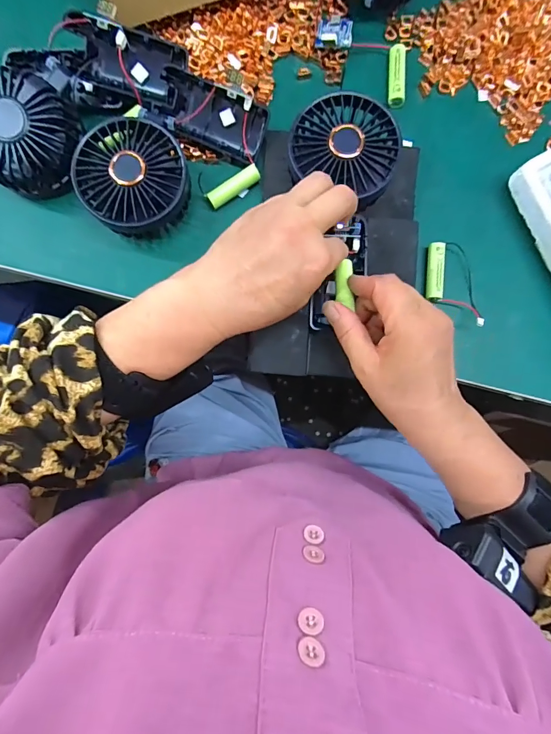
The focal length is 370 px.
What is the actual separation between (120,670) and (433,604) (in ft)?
0.49

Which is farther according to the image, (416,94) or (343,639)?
(416,94)

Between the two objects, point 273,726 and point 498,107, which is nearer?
point 273,726

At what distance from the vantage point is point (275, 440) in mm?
538

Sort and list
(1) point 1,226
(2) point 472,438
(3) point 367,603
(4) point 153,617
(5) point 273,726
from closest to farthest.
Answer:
(5) point 273,726, (4) point 153,617, (3) point 367,603, (2) point 472,438, (1) point 1,226

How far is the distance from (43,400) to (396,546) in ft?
0.74

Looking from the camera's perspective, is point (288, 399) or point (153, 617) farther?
point (288, 399)

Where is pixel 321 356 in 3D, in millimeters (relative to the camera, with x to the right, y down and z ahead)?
(39, -9, 318)

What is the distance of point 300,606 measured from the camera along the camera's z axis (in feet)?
0.61

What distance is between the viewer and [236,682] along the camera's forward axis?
15.3cm

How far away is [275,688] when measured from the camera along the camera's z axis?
0.505ft

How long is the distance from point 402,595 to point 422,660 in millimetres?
29

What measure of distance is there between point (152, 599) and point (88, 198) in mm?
284

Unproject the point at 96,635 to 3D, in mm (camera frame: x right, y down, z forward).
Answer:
(-73, 110, 154)

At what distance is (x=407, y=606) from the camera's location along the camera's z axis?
19.2 centimetres

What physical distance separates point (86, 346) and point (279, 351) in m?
0.14

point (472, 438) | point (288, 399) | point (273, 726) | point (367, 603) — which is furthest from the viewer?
point (288, 399)

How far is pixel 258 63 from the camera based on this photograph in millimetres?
338

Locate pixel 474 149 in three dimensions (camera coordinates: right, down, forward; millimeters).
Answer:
(185, -203, 348)

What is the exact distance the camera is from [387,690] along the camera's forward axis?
16.2 centimetres

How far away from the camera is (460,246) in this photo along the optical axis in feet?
1.12

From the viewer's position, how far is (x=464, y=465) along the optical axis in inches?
9.93

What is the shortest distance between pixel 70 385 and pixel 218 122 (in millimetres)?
255
